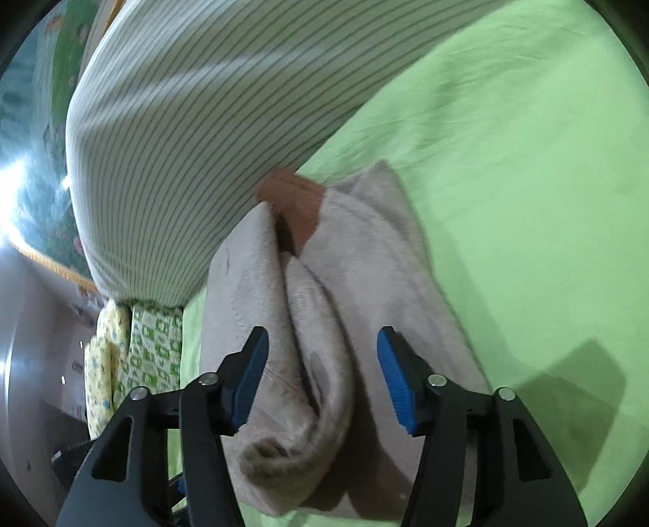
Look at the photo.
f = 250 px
Q1. Quick one: the folded garment at (325,324) nearer the lens than the patterned pillow at (134,357)? Return a boolean.
A1. True

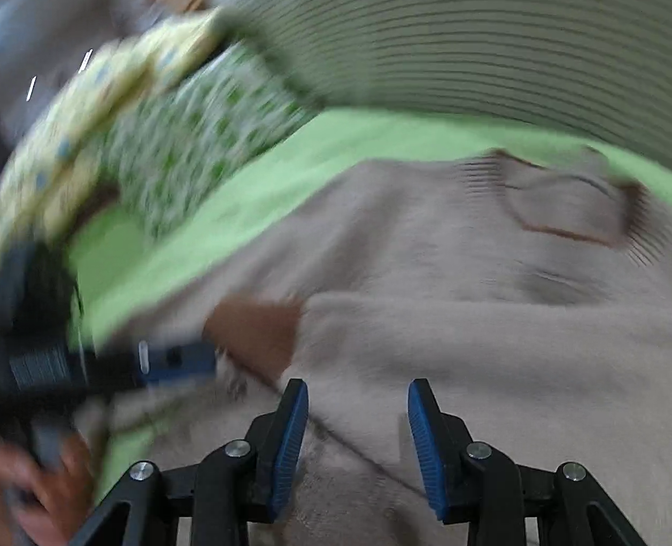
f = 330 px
Q2. Quick one: the surface at (402,43) nearer the lens than the green-patterned pillow at (188,147)? Return a boolean.
A2. True

